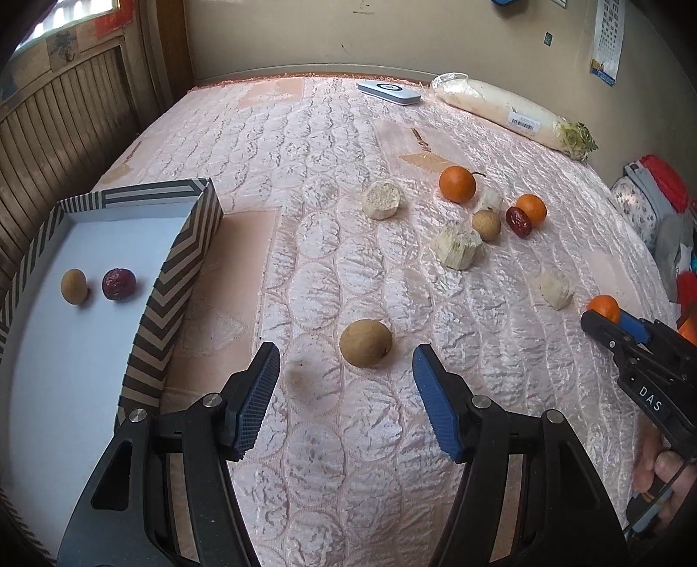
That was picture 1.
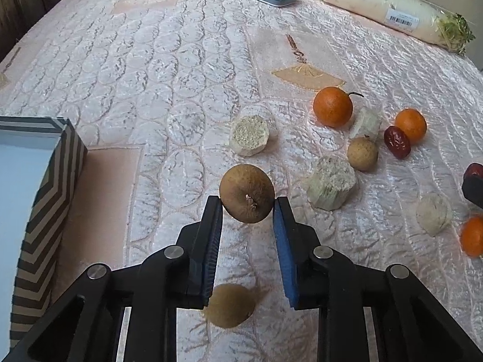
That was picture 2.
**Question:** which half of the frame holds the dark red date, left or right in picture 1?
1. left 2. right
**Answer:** 1

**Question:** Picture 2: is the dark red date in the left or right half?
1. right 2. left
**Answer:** 1

